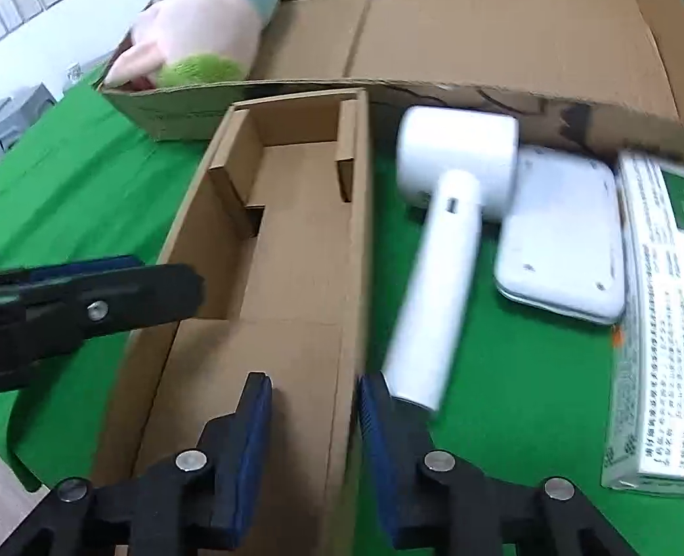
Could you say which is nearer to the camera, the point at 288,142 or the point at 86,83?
the point at 288,142

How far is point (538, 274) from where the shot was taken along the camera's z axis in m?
0.18

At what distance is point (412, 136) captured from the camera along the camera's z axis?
0.20m

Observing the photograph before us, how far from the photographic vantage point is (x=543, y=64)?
0.933 ft

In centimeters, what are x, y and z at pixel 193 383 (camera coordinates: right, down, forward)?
(-5.5, 4.0, 13.9)

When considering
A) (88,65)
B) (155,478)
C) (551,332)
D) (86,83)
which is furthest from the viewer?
(88,65)

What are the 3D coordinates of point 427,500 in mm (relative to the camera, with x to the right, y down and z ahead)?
(17, 43, 68)

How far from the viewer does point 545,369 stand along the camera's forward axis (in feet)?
0.58

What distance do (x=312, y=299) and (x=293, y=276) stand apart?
0.01 metres

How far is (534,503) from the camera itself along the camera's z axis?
6.4cm

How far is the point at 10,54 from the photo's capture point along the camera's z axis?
173.7 centimetres

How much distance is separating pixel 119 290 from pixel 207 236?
71 millimetres

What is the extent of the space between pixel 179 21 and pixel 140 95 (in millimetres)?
78

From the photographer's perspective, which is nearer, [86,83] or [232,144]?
[232,144]

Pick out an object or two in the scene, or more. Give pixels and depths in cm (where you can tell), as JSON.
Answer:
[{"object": "big tray box", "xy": [661, 45]}, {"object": "narrow carton", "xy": [274, 282], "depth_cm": 17.3}, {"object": "printed packet", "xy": [673, 335]}, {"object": "plush toy", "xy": [208, 19], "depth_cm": 27.5}, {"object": "white hair dryer", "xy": [444, 230]}]

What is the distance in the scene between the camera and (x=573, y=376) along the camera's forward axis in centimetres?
17.3

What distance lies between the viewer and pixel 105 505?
6.0 centimetres

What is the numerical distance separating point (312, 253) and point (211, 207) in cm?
5.2
